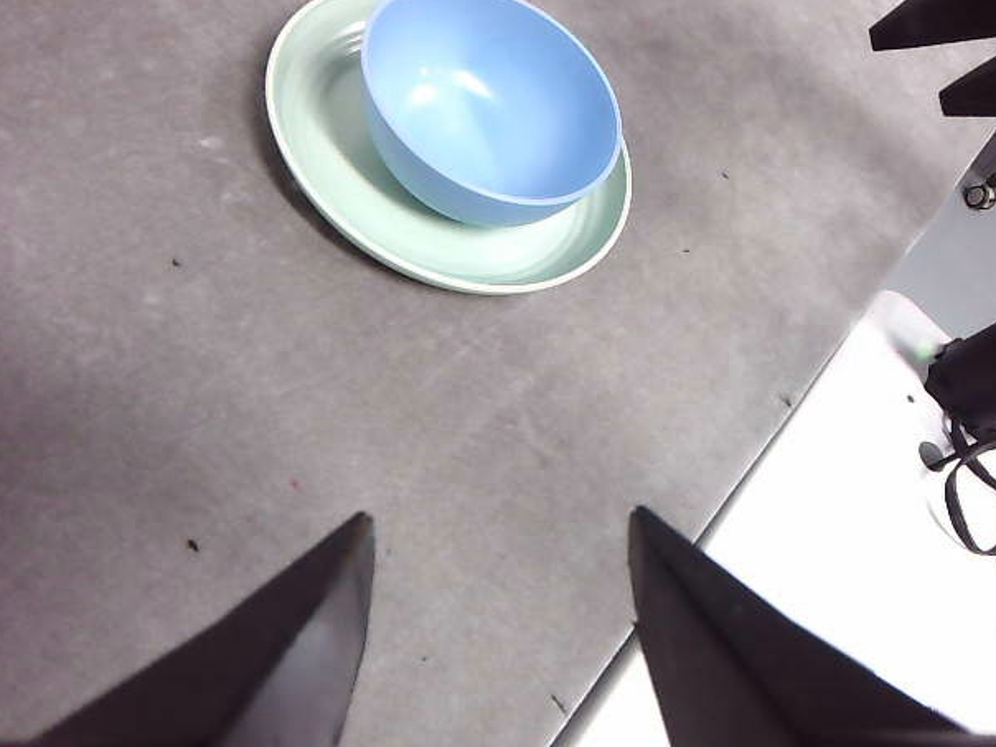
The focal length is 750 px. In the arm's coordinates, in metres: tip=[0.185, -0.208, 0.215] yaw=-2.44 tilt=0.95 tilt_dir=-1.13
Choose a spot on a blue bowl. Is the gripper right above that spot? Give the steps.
Blue bowl: at (493, 112)
Spot straight below the gripper: (333, 691)
Gap right in the picture ≈ 0.054 m
Gap up in the picture ≈ 0.305 m
Picture right, in the arm's axes = (cos(yaw), sin(yaw)) = (cos(-2.44), sin(-2.44)) = (-0.764, -0.645)
Picture up, in the arm's axes = (-sin(yaw), cos(yaw)) = (0.645, -0.764)
Move = gap right · picture right + gap up · picture up = 0.054 · (-0.764, -0.645) + 0.305 · (0.645, -0.764) = (0.155, -0.268) m
Goal = tip + move = (0.185, -0.208) + (0.155, -0.268) = (0.340, -0.476) m
Distance to move = √(0.155² + (-0.268)²) = 0.310 m
Lined up (within 0.02 m)? 0.310 ≥ 0.02, so no
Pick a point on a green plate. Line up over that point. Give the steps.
Green plate: at (314, 83)
Spot straight below the gripper: (333, 691)
Gap right in the picture ≈ -0.046 m
Gap up in the picture ≈ 0.281 m
Picture right, in the arm's axes = (cos(yaw), sin(yaw)) = (cos(-2.44), sin(-2.44)) = (-0.764, -0.645)
Picture up, in the arm's axes = (-sin(yaw), cos(yaw)) = (0.645, -0.764)
Move = gap right · picture right + gap up · picture up = -0.046 · (-0.764, -0.645) + 0.281 · (0.645, -0.764) = (0.216, -0.185) m
Goal = tip + move = (0.185, -0.208) + (0.216, -0.185) = (0.401, -0.393) m
Distance to move = √(0.216² + (-0.185)²) = 0.284 m
Lined up before the move (within 0.02 m)? 0.284 ≥ 0.02, so no
